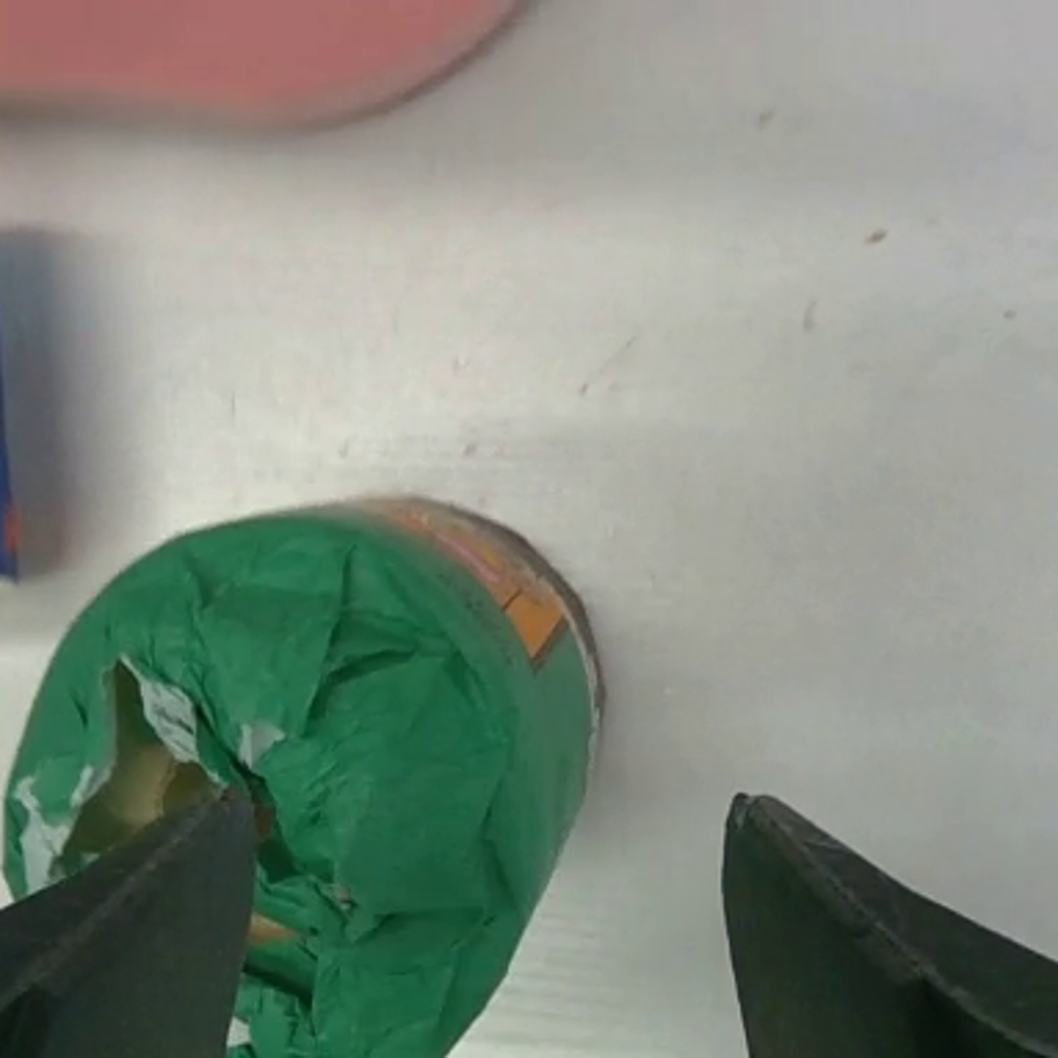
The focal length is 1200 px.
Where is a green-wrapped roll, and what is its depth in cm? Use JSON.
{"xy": [332, 661], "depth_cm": 20.0}
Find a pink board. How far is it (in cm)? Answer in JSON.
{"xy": [252, 62], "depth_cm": 32.4}
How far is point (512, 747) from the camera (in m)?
0.216
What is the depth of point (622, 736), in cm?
34.0
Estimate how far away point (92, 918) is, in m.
0.097
